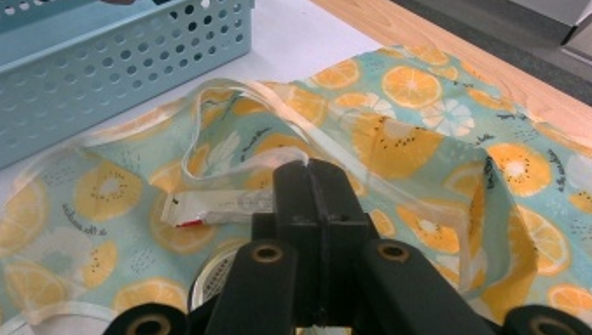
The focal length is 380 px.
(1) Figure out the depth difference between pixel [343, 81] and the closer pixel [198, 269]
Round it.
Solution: About 10 centimetres
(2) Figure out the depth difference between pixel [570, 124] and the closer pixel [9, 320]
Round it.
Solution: About 13 centimetres
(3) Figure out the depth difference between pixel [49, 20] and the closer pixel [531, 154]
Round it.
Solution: About 10 centimetres
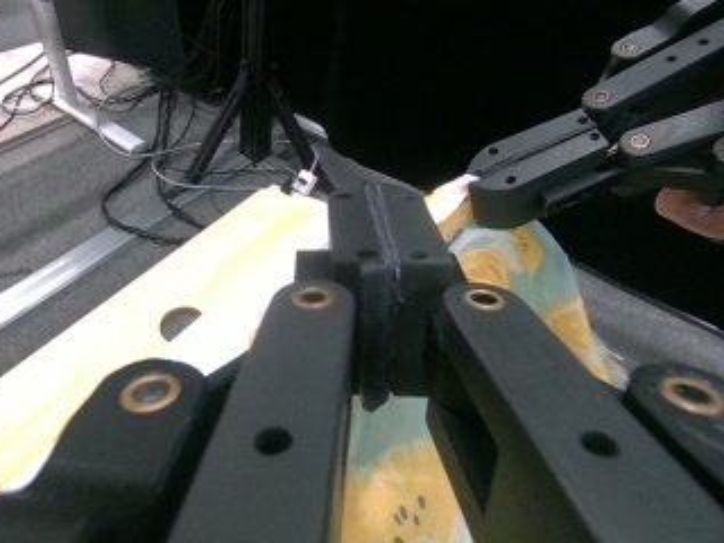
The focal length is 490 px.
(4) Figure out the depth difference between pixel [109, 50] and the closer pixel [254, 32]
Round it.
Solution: About 28 centimetres
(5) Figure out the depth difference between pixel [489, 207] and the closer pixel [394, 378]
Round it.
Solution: About 7 centimetres
